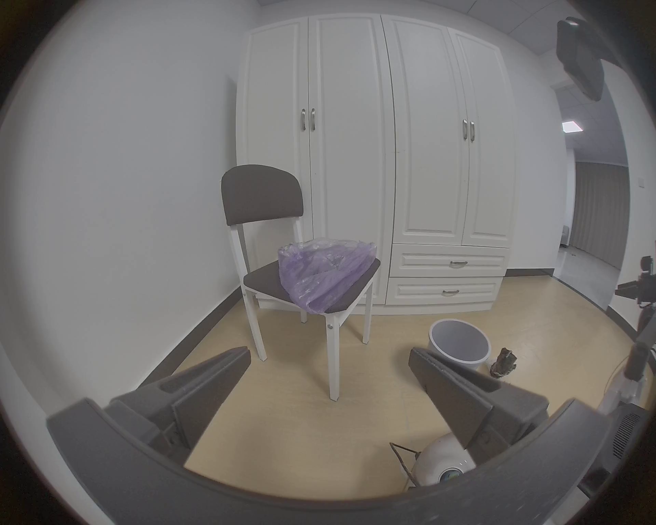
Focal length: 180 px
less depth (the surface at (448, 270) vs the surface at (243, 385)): The surface at (243, 385).
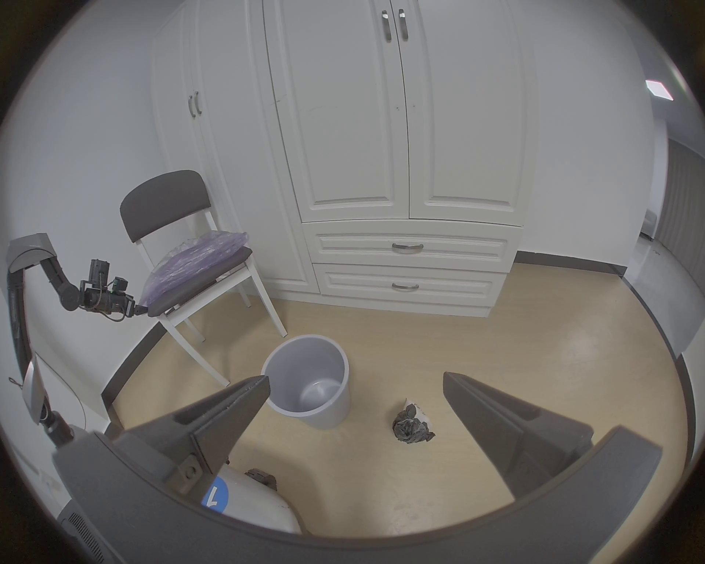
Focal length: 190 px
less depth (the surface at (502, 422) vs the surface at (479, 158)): The surface at (502, 422).
